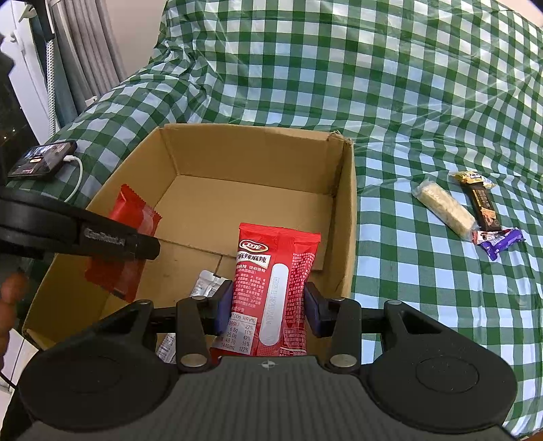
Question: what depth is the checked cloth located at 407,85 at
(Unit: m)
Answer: 0.422

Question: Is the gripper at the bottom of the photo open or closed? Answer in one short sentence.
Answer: It is closed around a red pack.

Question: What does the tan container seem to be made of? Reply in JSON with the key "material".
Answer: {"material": "fabric"}

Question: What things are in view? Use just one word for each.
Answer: Gripper, bin, packets, cloth, cable

